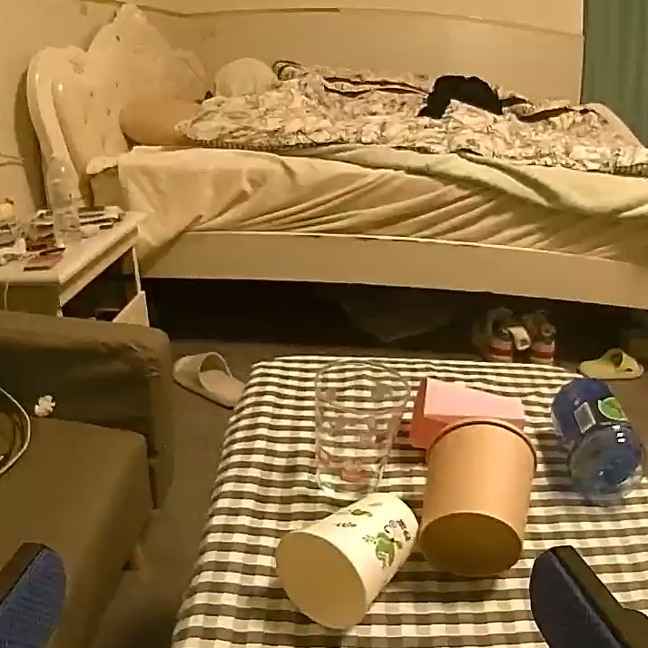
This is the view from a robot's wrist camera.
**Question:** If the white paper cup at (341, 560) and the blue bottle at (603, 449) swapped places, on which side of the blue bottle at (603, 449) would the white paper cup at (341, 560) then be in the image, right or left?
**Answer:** right

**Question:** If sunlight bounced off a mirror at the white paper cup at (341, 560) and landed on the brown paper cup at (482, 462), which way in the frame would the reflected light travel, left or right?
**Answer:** right

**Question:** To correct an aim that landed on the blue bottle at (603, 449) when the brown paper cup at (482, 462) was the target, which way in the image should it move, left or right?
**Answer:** left

